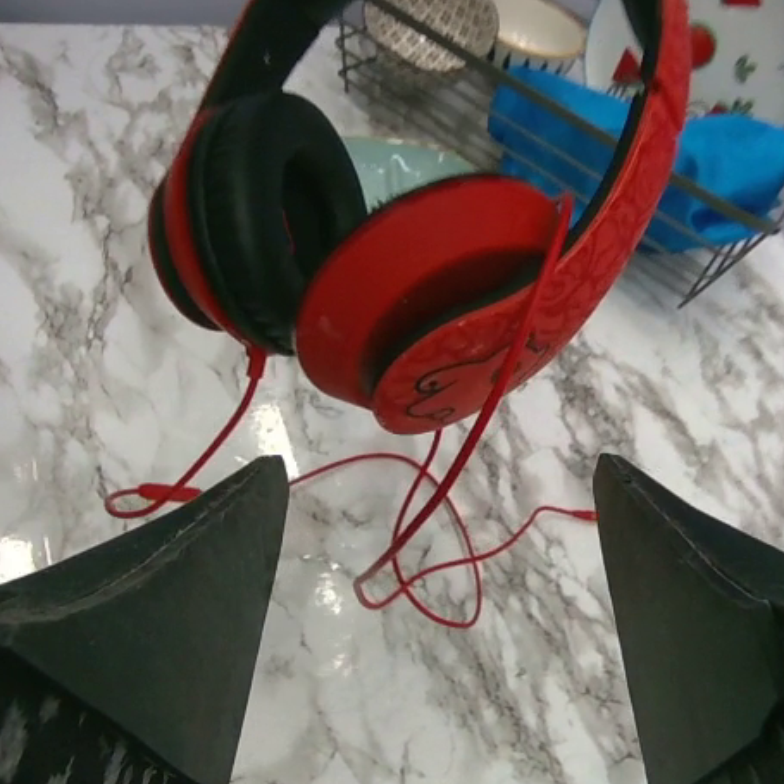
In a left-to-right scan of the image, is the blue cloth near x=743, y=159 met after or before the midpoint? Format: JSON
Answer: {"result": "after"}
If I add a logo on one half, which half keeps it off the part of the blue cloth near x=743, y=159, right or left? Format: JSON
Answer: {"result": "left"}
